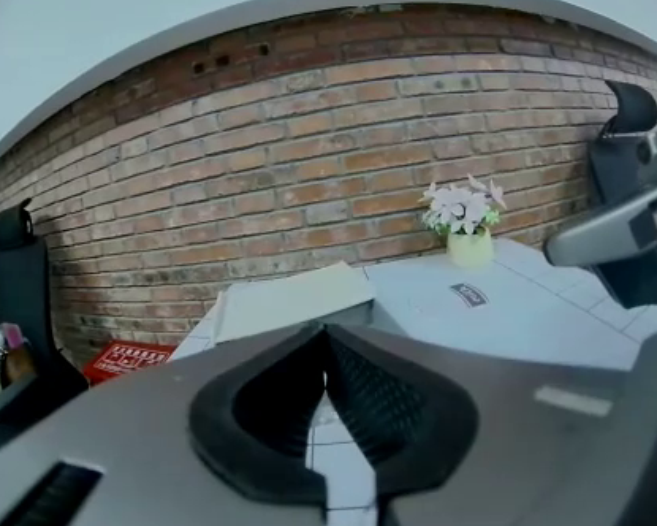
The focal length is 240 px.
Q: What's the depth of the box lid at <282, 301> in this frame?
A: about 392mm
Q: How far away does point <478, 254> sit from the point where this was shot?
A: about 504mm
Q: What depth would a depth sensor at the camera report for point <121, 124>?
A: about 509mm
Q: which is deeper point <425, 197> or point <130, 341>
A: point <130, 341>
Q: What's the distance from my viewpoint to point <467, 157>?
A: about 560mm
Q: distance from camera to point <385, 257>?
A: about 655mm
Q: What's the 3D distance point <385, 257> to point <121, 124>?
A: about 910mm
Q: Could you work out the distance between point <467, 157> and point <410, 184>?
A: about 184mm
